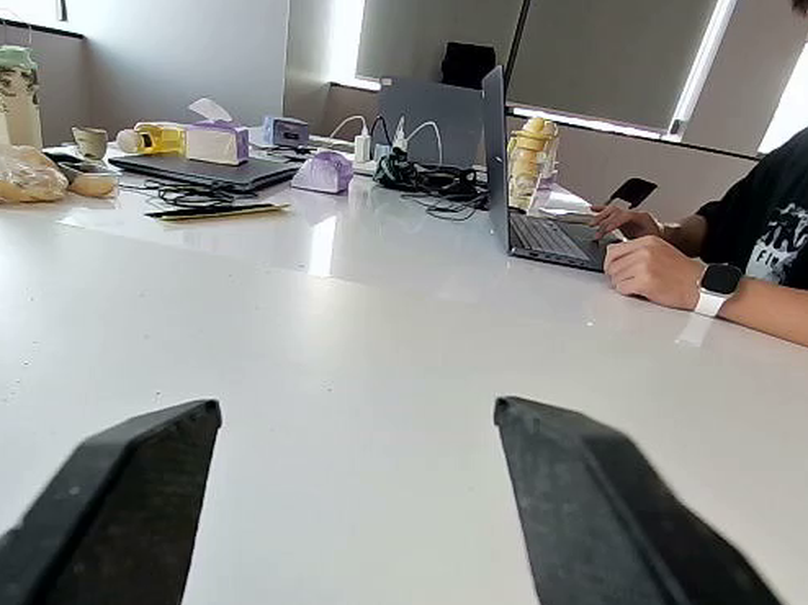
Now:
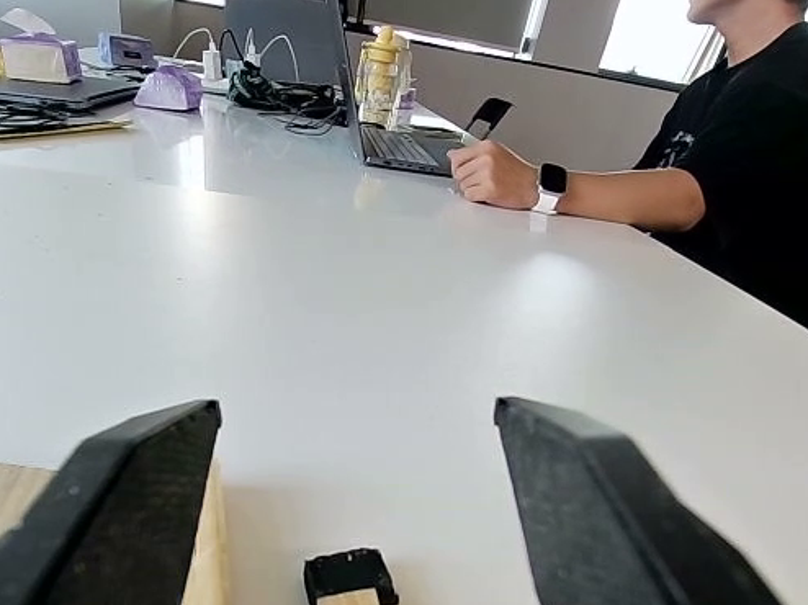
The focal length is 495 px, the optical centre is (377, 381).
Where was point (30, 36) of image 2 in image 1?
[210, 123]
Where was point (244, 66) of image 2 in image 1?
[393, 151]
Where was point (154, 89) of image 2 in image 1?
[310, 173]
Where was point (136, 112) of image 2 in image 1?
[292, 192]
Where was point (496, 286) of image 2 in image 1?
[667, 414]
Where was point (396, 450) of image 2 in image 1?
out of view
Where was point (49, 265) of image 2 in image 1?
[201, 358]
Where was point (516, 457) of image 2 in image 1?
on the gripper
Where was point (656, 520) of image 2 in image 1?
on the gripper
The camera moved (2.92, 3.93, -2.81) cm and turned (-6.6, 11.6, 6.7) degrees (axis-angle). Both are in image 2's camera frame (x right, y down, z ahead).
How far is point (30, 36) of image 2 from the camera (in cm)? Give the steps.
In image 1: (210, 123)
Lens distortion: small
With the camera's turn undone = (210, 123) rotated by (6.6, -11.6, -6.7) degrees = (31, 44)
Disparity in y = 44 - 36 = 8 px, too small to triangulate
Estimated depth ≈ 76.8 cm
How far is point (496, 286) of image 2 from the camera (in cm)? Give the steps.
In image 1: (667, 414)
Lens distortion: small
With the camera's turn undone = (667, 414) rotated by (6.6, -11.6, -6.7) degrees = (544, 331)
Disparity in x = 544 - 496 = 48 px
Pixels from centre = 544 - 377 = 167 px
Depth = (focal length * move right - pixels from centre * move ahead) / disparity = (495 * 2.92 - 167 * (-2.81)) / 48 = (1445.4 - (-469.27)) / 48 = 1914.67 / 48 = 39.9 cm
